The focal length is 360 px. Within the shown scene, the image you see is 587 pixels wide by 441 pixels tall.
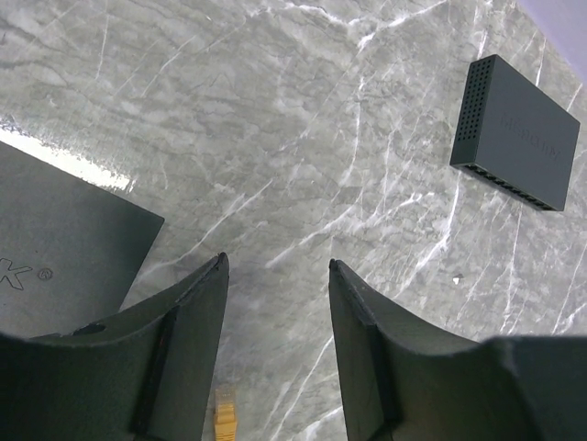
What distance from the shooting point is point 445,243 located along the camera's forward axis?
32.5 centimetres

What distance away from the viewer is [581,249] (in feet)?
1.479

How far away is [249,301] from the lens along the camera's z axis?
235 mm

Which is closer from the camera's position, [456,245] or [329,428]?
[329,428]

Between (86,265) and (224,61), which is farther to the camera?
(224,61)

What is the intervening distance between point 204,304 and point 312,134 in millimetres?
171

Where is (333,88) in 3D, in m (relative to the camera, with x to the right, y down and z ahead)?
(0.030, -0.097, 0.259)

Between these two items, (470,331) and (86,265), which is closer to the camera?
(86,265)

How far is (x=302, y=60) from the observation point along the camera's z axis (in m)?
0.246

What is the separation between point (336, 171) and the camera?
26.4cm

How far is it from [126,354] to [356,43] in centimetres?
27.0

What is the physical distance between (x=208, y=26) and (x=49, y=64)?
3.52 inches

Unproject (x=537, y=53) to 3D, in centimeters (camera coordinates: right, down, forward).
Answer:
(26.4, -18.2, 38.2)

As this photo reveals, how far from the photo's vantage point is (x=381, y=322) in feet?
0.272

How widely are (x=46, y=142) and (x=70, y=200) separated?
0.130 feet

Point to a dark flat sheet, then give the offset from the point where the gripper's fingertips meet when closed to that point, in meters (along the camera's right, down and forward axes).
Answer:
(55, 247), offset (-0.102, -0.006, 0.013)

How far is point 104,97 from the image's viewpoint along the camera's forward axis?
0.190 m

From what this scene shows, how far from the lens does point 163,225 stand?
20.7 cm
